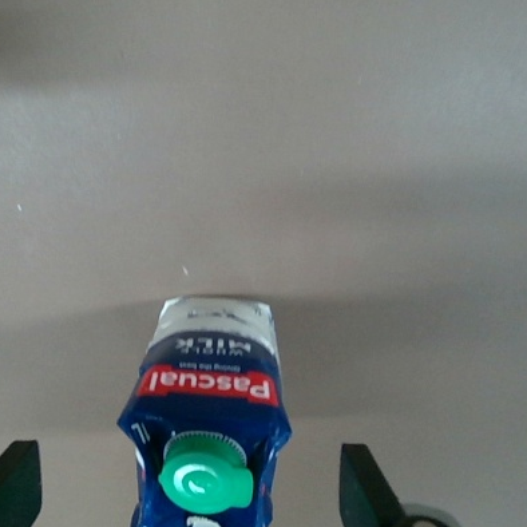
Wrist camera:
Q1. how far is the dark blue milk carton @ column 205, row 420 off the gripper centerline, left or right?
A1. Close to 4 millimeters to the right.

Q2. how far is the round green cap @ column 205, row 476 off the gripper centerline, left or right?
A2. Approximately 4 millimeters to the right.

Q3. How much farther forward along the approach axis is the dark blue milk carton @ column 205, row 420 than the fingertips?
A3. Roughly 37 millimeters ahead of the tips.

